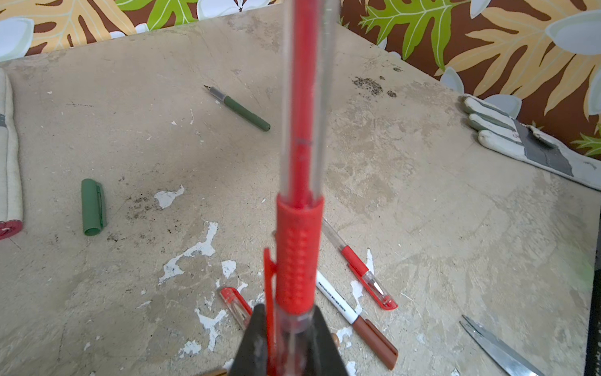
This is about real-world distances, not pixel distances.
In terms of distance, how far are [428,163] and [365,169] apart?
10.2cm

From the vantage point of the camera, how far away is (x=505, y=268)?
0.317m

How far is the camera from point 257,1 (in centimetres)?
63.2

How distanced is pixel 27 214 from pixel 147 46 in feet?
1.020

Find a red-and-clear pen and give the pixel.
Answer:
[301,164]

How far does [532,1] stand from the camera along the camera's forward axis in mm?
462

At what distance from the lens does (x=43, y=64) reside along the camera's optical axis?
352 millimetres

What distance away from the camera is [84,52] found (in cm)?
38.7

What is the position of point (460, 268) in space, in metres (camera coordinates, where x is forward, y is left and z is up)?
(0.303, -0.169, -0.079)

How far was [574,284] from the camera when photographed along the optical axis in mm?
325

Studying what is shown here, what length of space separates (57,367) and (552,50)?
0.750 metres

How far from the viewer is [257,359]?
0.067 metres

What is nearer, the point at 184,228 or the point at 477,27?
the point at 184,228

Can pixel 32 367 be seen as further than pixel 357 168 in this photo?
No

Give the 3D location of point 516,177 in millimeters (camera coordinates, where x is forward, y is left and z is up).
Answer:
(418, -318, 17)

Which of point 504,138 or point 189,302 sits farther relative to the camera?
point 504,138

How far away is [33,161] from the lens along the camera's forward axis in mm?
267

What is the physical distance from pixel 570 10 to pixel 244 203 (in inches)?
23.11
